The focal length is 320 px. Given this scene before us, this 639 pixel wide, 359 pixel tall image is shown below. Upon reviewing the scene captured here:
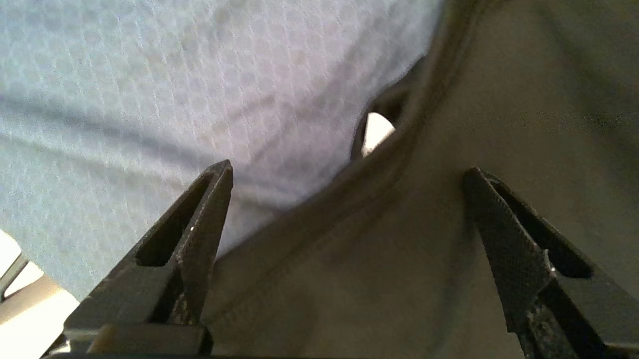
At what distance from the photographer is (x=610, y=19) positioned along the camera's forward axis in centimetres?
13.1

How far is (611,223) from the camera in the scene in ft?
0.434

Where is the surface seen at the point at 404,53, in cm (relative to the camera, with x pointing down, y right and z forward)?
(-5.4, 3.5, 13.5)

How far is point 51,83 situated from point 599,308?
0.622ft

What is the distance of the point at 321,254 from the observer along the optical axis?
0.130m

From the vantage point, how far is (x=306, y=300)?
131mm

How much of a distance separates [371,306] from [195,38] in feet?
0.421

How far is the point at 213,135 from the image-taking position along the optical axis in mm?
133

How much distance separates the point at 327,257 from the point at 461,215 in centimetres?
5.6

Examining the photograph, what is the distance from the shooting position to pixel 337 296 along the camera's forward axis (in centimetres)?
13.0

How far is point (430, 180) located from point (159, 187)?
11.3cm

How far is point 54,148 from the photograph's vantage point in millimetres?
134

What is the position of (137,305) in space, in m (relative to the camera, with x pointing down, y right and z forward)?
(0.025, -0.037, 0.064)

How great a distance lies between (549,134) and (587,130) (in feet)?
0.062

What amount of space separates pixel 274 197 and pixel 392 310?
0.067 meters

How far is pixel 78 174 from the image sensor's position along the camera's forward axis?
138 mm

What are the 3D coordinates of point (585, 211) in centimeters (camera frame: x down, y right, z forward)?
(1.3, 10.8, 13.1)

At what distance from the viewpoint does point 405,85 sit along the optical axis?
0.128 m
